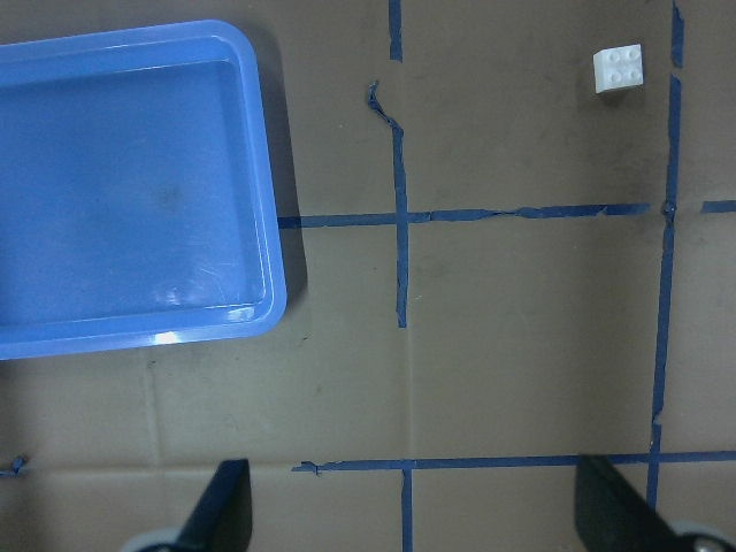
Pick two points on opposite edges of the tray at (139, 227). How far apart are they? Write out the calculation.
Real size ~ 26.4 cm
Edge pixels: (115, 31), (145, 345)
Apparent size = sqrt((145 - 115)**2 + (345 - 31)**2) = 315 px
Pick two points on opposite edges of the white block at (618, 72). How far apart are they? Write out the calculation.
Real size ~ 3.2 cm
Edge pixels: (614, 49), (621, 88)
Apparent size = sqrt((621 - 614)**2 + (88 - 49)**2) = 40 px
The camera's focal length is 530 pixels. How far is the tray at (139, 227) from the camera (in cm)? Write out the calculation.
Distance from the camera = focal length * real size / apparent size = 530 * 26.4 / 315 = 44.4 cm
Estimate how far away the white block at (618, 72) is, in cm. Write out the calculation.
Distance from the camera = focal length * real size / apparent size = 530 * 3.2 / 40 = 42.4 cm
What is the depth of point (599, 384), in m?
0.498
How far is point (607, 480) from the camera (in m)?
0.128
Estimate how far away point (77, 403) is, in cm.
51.9
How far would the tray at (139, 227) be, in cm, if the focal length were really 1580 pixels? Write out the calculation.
Distance from the camera = focal length * real size / apparent size = 1580 * 26.4 / 315 = 132.4 cm
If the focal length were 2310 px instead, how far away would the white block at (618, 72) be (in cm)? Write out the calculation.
Distance from the camera = focal length * real size / apparent size = 2310 * 3.2 / 40 = 184.8 cm
